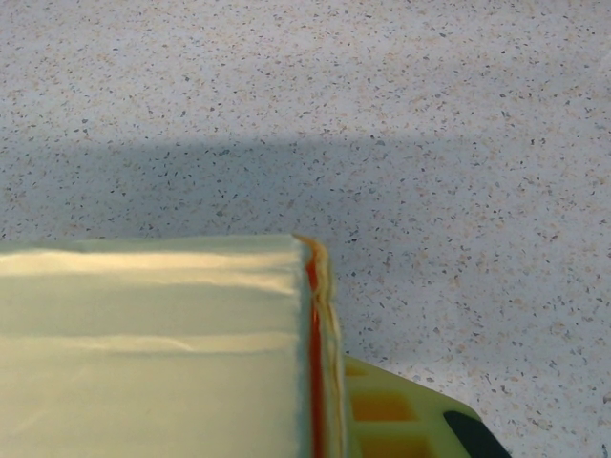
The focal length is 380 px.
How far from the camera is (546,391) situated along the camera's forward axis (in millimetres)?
179

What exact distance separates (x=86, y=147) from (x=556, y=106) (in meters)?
0.315

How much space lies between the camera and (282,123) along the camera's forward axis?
0.822ft

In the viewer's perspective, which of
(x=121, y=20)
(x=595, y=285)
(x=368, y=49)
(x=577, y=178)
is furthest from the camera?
(x=121, y=20)

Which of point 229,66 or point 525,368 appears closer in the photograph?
point 525,368

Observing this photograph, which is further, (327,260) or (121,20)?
(121,20)

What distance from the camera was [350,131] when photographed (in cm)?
24.5

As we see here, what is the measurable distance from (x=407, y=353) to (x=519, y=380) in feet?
0.181

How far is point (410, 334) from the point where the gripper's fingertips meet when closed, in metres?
0.114

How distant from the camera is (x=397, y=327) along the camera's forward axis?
19.5 cm

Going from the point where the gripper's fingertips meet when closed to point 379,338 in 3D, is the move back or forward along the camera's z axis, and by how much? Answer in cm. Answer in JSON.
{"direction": "forward", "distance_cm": 10.0}

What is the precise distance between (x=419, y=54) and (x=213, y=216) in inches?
7.31

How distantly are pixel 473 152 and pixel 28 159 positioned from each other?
296 millimetres

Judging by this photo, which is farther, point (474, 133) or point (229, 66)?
point (229, 66)

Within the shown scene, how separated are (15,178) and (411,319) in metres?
0.269

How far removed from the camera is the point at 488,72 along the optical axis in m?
0.256

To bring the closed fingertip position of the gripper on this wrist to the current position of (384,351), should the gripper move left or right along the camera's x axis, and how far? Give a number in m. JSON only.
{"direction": "right", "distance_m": 0.038}

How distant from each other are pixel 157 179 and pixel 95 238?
0.051 meters

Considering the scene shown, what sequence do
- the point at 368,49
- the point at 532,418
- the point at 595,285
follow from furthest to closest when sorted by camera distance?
the point at 368,49 > the point at 595,285 > the point at 532,418

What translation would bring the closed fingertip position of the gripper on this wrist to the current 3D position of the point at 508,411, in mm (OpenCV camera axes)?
(95, 51, 83)

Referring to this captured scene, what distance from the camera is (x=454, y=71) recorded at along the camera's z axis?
0.849 feet

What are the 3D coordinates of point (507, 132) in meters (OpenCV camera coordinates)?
(0.128, -0.064, 0.237)

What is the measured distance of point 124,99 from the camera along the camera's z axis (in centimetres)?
26.9

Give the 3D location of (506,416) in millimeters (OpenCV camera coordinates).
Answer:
(95, 87, 176)

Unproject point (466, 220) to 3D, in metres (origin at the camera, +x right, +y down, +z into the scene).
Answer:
(0.092, -0.007, 0.215)

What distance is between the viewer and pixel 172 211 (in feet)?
0.756

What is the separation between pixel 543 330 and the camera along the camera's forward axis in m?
0.189
